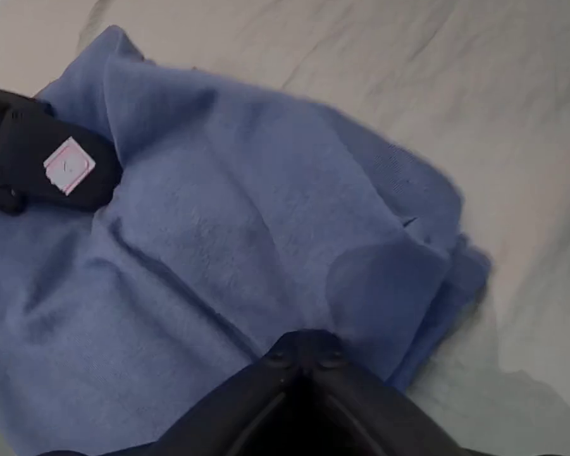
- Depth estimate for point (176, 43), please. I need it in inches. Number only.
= 9.4
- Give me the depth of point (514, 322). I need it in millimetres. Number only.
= 117
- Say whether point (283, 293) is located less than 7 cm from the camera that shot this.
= No.
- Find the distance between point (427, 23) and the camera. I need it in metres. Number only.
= 0.185
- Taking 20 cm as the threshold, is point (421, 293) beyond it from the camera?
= No.
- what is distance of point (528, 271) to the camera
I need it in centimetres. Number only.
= 12.1
